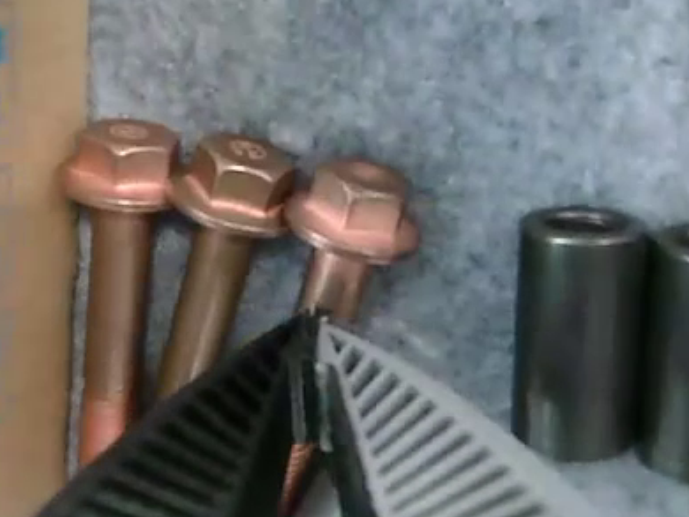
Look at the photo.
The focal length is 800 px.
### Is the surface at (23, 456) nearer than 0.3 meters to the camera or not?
yep

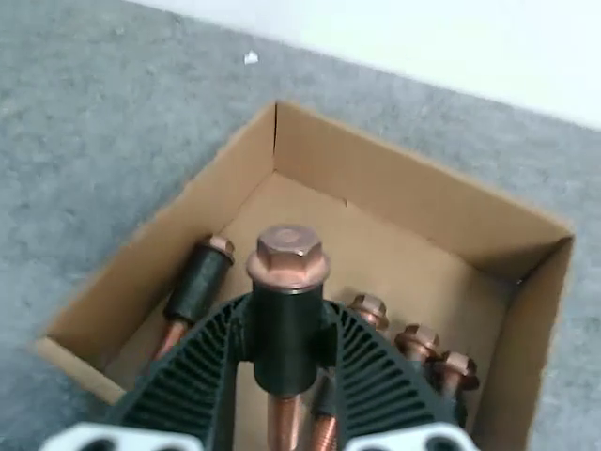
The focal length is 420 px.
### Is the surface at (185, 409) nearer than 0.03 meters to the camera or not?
nope

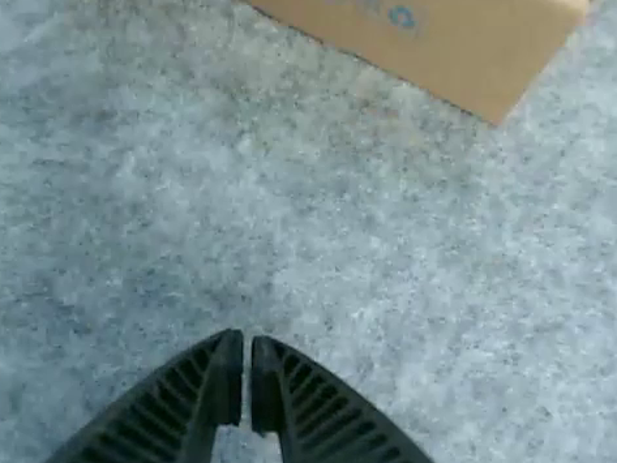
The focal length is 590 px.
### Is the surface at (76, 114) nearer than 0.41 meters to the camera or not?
yep

